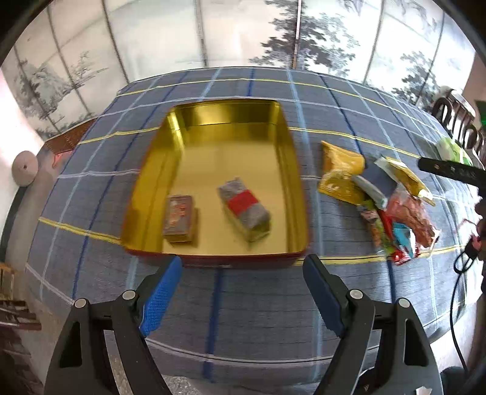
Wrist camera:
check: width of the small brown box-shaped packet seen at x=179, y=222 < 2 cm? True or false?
false
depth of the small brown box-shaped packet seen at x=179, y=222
18.4 cm
